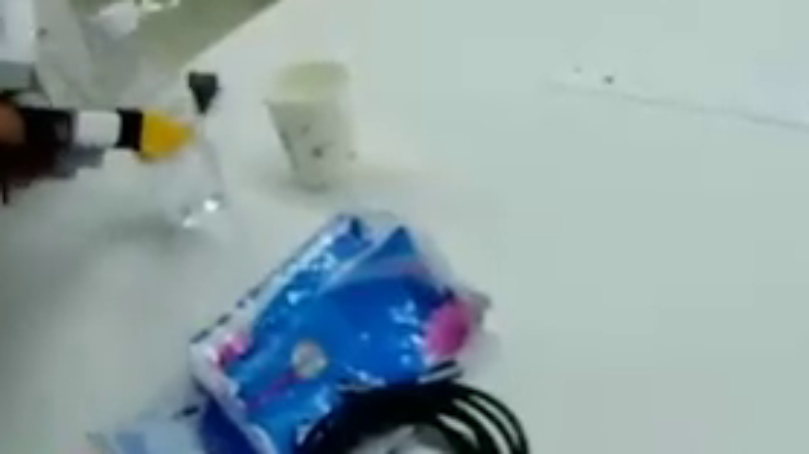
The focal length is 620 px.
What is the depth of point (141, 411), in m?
0.34
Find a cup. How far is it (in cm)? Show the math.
Pixel: (324, 135)
Edges: (305, 62), (315, 187)
Span in the image = √((315 - 305)² + (187 - 62)²) = 125 px
Real span ≈ 9.9 cm
Distance from the camera = focal length · real span / span in the image = 620 · 9.9 / 125 = 49.1 cm
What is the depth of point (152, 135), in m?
0.40
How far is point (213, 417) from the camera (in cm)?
31.3
